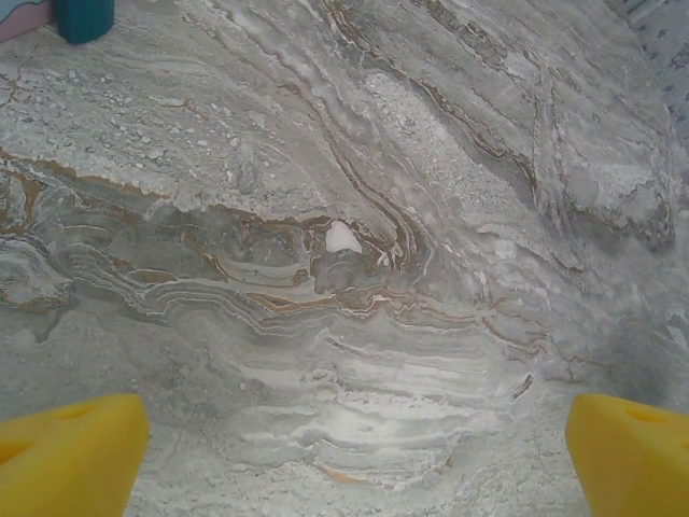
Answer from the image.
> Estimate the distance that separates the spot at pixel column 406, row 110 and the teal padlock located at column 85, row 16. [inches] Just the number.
7.4
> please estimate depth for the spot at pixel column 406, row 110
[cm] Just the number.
28.5
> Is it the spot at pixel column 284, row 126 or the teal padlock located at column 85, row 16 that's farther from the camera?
spot at pixel column 284, row 126
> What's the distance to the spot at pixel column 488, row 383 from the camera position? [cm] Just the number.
24.9
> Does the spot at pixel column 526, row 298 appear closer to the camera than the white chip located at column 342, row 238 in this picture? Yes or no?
no
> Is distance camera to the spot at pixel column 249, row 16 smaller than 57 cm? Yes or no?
yes
